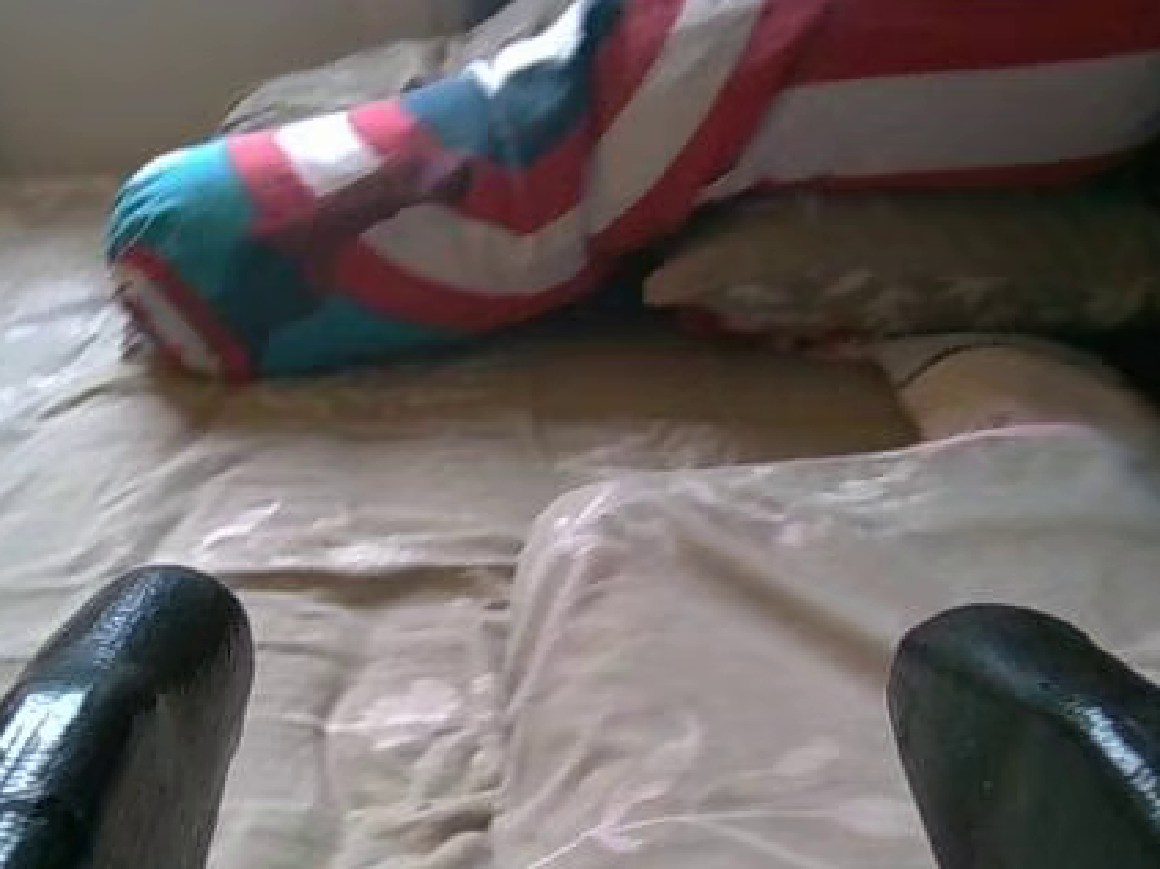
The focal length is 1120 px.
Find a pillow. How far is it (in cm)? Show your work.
Location: (807, 267)
Endpoints: (912, 192), (913, 331)
Span in the image = √((913 − 912)² + (331 − 192)²) = 139 px
True span ≈ 10.7 cm
Depth = focal length × true span ÷ span in the image = 1120 × 10.7 ÷ 139 = 86.2 cm
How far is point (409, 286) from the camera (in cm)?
88.4
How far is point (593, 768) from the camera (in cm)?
47.4
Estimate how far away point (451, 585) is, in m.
0.730
